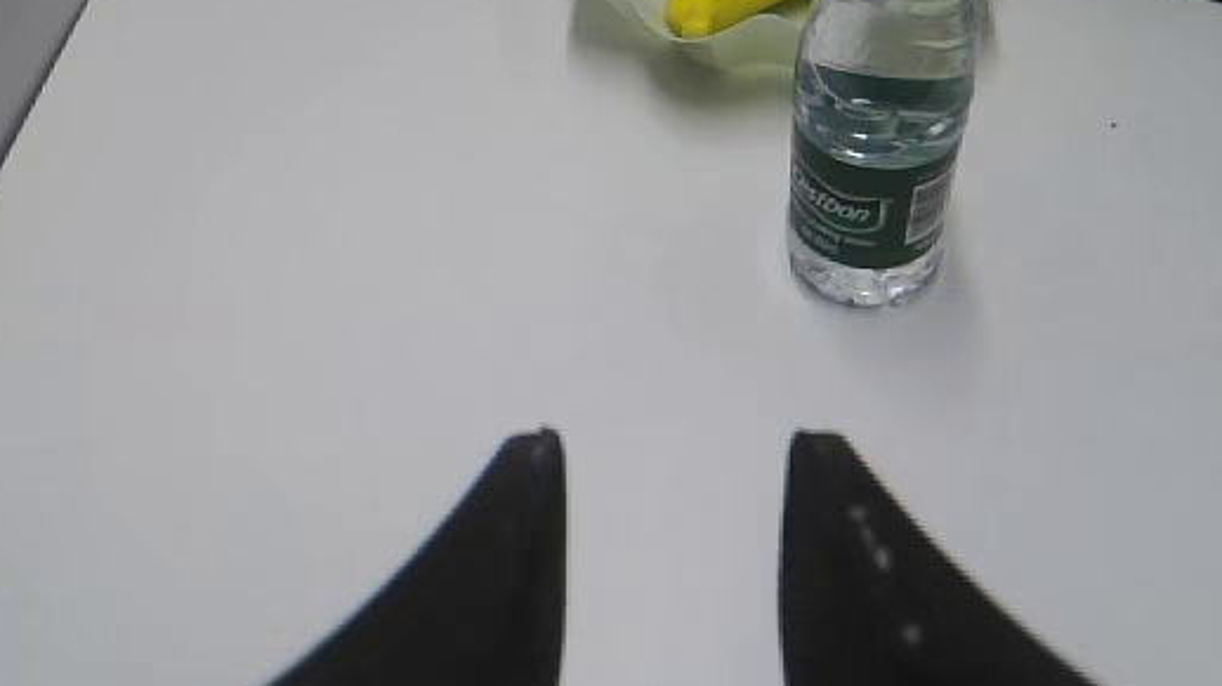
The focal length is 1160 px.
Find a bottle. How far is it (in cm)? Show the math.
Pixel: (888, 53)
Edge pixels: (797, 62), (970, 86)
Apparent span = sqrt((970 - 797)**2 + (86 - 62)**2) = 175 px
Real span ~ 5.5 cm
Distance from the camera = focal length * real span / apparent span = 1160 * 5.5 / 175 = 36.5 cm
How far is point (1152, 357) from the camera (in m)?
0.415
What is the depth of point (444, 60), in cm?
55.4
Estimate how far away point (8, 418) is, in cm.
42.5
